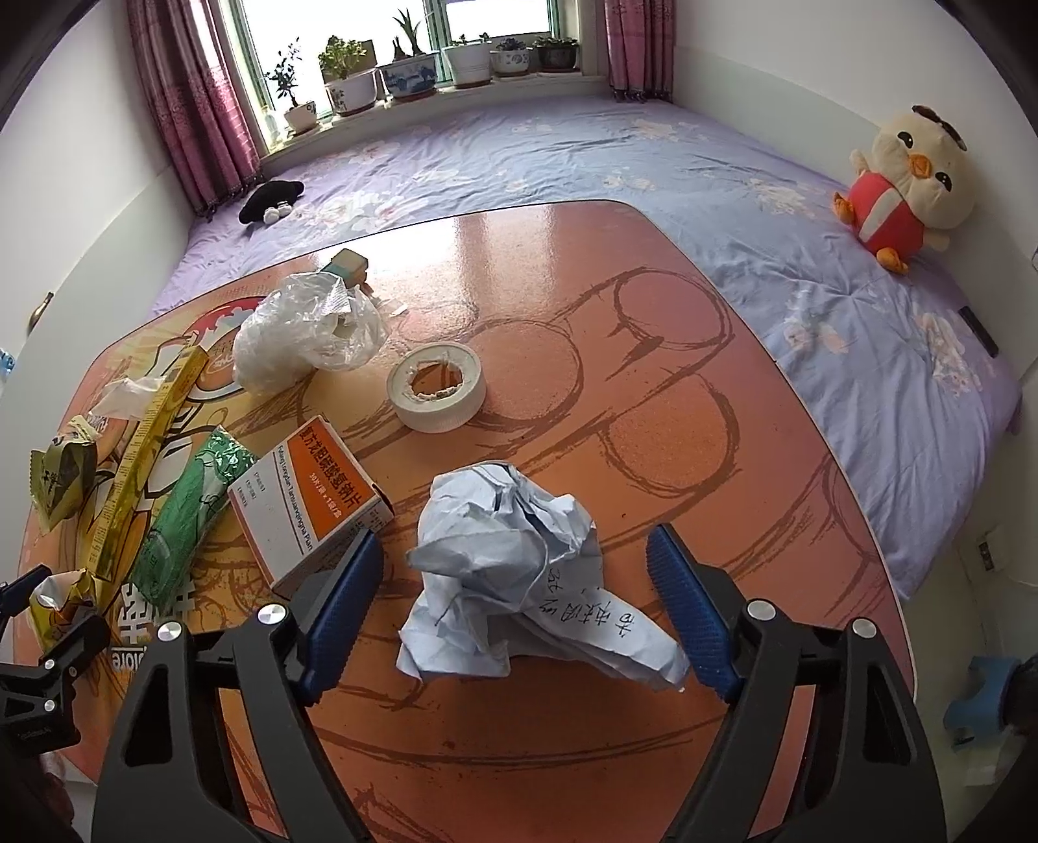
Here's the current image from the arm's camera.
Operator: Does the width of the white tape roll at (441,411) exceed 7cm?
Robot: nope
Operator: Depth estimate for the white tape roll at (441,411), please. Tell me briefly.
Robot: 14.4cm.
